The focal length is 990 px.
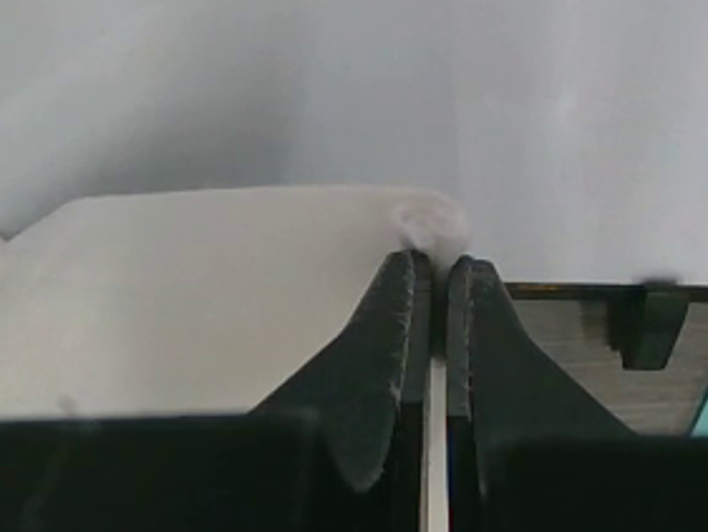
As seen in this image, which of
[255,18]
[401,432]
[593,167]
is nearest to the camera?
[401,432]

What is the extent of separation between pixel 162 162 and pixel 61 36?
0.038m

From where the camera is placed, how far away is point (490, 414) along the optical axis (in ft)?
0.281

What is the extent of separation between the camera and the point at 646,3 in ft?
0.696

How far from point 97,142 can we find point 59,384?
76mm

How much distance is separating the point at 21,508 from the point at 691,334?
0.293 meters

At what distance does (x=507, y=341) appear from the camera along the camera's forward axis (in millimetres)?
105

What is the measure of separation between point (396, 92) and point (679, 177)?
7.8 cm

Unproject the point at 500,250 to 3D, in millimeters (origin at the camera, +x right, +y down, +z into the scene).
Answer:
(39, -4, 260)

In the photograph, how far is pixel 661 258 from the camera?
26.3 centimetres

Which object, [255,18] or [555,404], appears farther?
[255,18]

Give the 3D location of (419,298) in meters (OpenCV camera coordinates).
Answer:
(0.008, 0.004, 0.123)

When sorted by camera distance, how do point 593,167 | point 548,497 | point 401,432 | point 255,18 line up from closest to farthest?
point 548,497 → point 401,432 → point 255,18 → point 593,167

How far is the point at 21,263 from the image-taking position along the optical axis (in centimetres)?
25.7

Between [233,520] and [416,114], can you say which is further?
[416,114]

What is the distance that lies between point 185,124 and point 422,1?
6.2cm

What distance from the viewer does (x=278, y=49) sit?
0.218m

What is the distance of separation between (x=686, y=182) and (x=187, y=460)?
0.231 m

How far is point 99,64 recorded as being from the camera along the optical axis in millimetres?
219

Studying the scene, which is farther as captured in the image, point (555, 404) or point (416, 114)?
point (416, 114)

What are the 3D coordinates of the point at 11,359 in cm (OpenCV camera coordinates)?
(-9.0, 2.4, 27.5)

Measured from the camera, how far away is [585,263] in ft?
0.865

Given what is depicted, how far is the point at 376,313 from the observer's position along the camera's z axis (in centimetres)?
11.7
